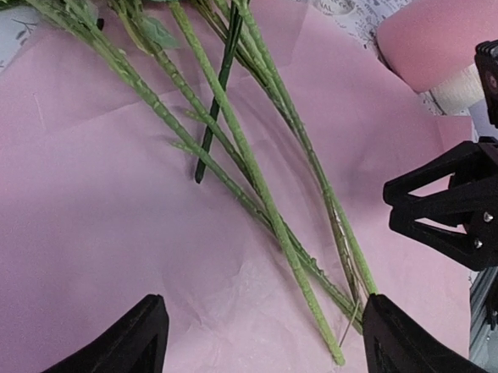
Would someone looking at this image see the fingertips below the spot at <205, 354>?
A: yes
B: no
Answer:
B
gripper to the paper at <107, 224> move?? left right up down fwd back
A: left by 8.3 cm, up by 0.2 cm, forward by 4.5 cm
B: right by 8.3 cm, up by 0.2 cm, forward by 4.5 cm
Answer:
A
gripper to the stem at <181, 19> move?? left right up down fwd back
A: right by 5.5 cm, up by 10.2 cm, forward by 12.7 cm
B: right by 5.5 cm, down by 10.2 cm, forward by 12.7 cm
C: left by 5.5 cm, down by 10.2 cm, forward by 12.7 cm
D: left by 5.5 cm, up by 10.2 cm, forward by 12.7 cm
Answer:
D
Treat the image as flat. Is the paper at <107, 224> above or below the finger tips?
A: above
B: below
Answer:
A
